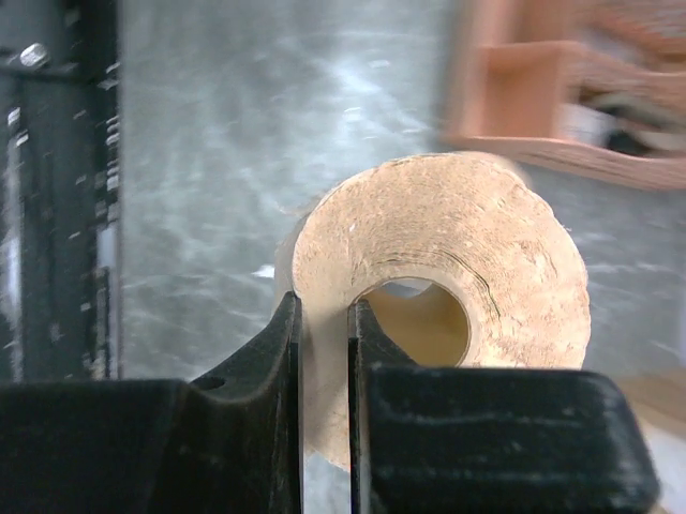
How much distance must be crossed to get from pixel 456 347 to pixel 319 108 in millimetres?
279

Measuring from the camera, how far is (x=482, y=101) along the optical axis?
0.425m

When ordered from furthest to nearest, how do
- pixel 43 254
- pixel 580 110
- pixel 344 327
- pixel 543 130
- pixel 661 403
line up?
pixel 661 403
pixel 580 110
pixel 543 130
pixel 43 254
pixel 344 327

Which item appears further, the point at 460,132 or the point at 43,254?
the point at 460,132

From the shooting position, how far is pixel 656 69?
50.7cm

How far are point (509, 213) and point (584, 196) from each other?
0.431 m

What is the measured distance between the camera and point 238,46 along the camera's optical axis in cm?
33.6

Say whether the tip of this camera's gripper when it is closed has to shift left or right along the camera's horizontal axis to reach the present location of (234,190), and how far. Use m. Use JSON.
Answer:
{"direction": "left", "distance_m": 0.093}

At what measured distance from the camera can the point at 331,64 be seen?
0.366 meters

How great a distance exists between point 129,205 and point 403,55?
273 millimetres

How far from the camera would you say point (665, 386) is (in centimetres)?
53.5

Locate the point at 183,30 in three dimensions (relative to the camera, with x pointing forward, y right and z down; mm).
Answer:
(320, -128, -171)

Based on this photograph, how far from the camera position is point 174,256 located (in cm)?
33.3

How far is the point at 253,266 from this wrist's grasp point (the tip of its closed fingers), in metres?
0.222

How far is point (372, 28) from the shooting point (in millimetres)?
376

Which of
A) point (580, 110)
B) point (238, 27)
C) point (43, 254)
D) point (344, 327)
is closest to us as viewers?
point (344, 327)

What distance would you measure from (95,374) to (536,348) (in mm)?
134

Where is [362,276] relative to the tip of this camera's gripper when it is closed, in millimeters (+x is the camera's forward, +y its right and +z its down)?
(-15, 7, -10)

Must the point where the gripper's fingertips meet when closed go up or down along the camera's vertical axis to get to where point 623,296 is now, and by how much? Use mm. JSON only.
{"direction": "down", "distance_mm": 38}

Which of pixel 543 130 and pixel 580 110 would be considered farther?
pixel 580 110

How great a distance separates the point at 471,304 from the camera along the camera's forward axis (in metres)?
0.139

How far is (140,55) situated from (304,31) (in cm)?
13.2

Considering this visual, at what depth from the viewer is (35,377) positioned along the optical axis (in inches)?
11.95

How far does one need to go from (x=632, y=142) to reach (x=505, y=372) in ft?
1.641

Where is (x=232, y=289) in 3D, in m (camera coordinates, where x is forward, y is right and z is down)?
(0.352, -0.100, 0.030)

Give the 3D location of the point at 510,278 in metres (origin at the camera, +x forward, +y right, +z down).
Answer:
(0.136, 0.052, 0.008)

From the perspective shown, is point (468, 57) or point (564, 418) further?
point (468, 57)
